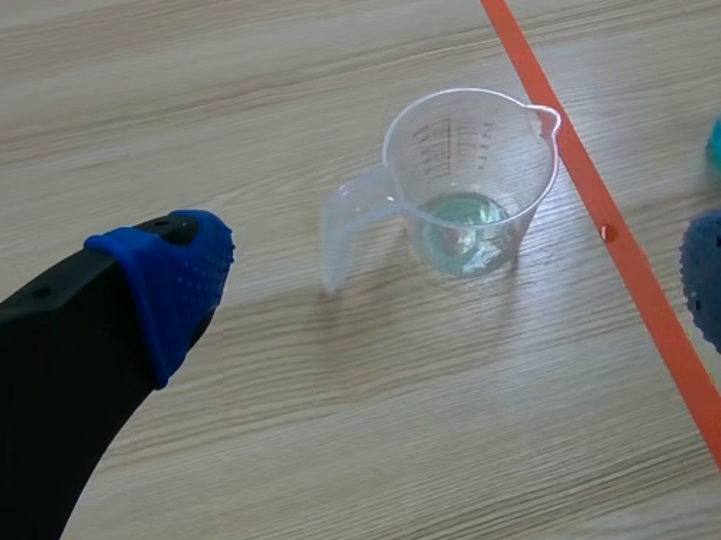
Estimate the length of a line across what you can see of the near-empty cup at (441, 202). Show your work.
Physical size ≈ 11.1 cm
Edges: (430, 95), (450, 275)
Apparent size = √((450 - 430)² + (275 - 95)²) = 181 px
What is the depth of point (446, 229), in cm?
29.7
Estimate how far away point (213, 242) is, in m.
0.10
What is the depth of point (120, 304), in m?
0.08
